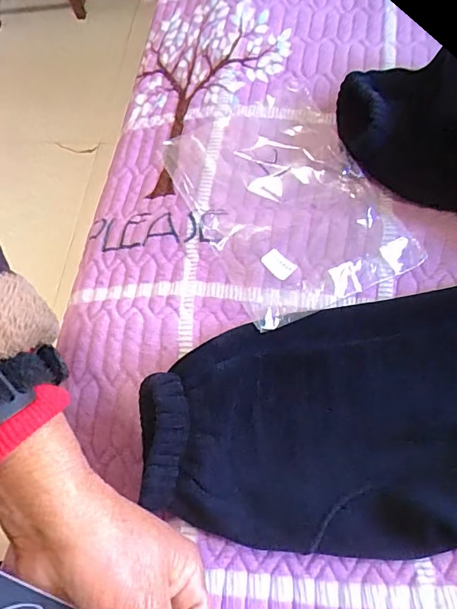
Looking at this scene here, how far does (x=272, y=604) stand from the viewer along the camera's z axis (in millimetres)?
360

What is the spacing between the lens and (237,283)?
1.519ft

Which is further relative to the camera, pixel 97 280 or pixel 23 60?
pixel 23 60

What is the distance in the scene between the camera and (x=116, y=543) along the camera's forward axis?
0.22m

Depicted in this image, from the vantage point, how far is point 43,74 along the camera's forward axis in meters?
1.45

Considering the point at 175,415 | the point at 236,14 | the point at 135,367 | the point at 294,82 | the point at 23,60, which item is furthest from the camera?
the point at 23,60

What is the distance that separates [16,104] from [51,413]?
5.040ft

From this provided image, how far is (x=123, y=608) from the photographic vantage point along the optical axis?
214 millimetres

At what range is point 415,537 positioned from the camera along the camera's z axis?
1.170 ft

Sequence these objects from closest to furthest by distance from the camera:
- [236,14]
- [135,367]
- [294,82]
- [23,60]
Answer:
[135,367], [294,82], [236,14], [23,60]

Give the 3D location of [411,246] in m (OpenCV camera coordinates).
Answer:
(0.168, -0.053, 0.434)

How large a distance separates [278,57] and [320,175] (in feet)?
0.59

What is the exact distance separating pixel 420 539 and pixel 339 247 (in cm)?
25.6

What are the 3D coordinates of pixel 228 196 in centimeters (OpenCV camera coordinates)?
(0.0, -11.3, 49.6)

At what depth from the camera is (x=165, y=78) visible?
1.977 ft

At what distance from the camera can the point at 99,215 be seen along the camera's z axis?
1.849 feet

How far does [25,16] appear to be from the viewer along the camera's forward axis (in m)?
1.42

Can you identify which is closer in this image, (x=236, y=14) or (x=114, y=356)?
(x=114, y=356)

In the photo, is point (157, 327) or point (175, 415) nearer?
point (175, 415)

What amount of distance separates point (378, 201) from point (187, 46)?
1.107 feet

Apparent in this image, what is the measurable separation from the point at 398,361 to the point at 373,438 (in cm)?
7.1

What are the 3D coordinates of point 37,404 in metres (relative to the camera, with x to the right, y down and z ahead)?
(-0.095, 0.050, 0.235)

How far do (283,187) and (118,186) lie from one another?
0.21 metres
